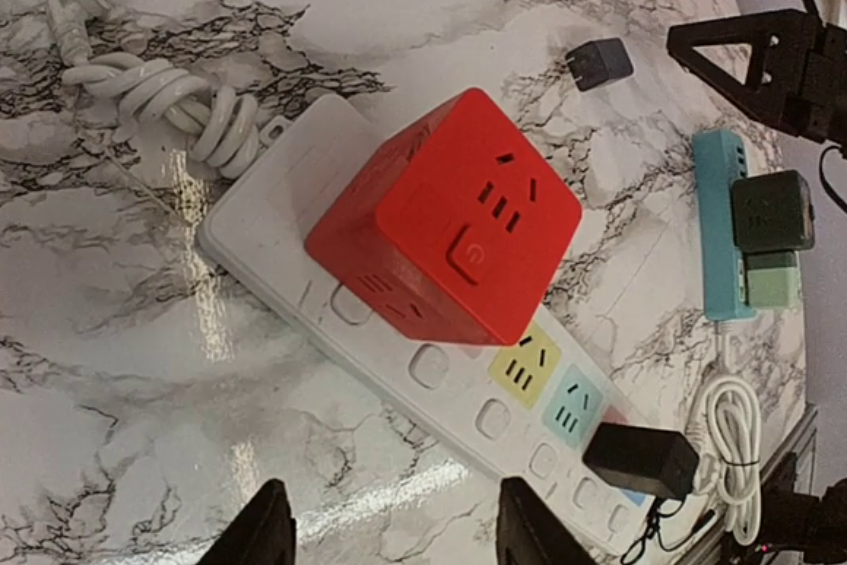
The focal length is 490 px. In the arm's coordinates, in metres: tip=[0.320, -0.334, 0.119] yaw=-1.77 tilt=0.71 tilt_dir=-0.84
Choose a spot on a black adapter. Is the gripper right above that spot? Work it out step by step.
Black adapter: at (652, 462)
Going straight down, the gripper lands at: (273, 406)
Gap right in the picture ≈ 0.154 m
Gap up in the picture ≈ -0.037 m
Picture right, in the arm's axes = (cos(yaw), sin(yaw)) = (cos(-1.77), sin(-1.77)) = (-0.198, -0.980)
Picture up, in the arm's axes = (-sin(yaw), cos(yaw)) = (0.980, -0.198)
Move = gap right × picture right + gap up × picture up = 0.154 × (-0.198, -0.980) + (-0.037) × (0.980, -0.198) = (-0.067, -0.144) m
New position = tip + move = (0.320, -0.334) + (-0.067, -0.144) = (0.253, -0.478) m
Distance to move = √((-0.067)² + (-0.144)²) = 0.159 m
Lined up (within 0.02 m)? 0.159 ≥ 0.02, so no
